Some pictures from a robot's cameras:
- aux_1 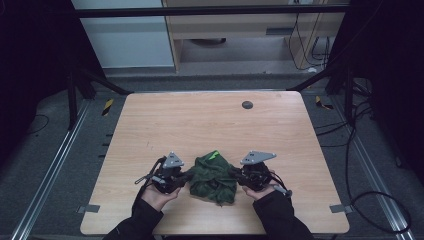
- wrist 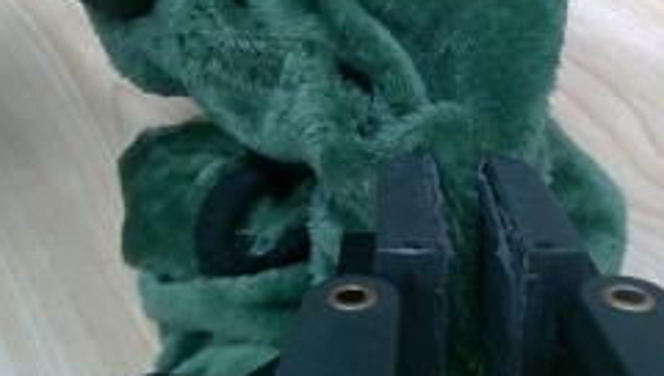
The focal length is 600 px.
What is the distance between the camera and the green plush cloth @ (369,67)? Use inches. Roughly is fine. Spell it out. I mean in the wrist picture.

five inches

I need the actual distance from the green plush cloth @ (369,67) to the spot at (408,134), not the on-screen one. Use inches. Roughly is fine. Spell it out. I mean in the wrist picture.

one inch

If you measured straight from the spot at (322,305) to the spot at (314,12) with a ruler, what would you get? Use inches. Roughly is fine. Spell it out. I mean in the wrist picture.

four inches

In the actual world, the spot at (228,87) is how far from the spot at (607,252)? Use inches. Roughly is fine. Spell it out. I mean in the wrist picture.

four inches

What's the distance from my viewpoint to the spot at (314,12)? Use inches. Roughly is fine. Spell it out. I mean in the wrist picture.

six inches

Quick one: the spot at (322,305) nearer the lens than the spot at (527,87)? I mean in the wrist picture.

yes

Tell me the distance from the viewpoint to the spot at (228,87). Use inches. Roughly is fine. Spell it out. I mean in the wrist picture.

six inches

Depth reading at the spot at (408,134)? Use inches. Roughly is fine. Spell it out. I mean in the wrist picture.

four inches

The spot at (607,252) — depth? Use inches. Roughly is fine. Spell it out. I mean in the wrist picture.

five inches

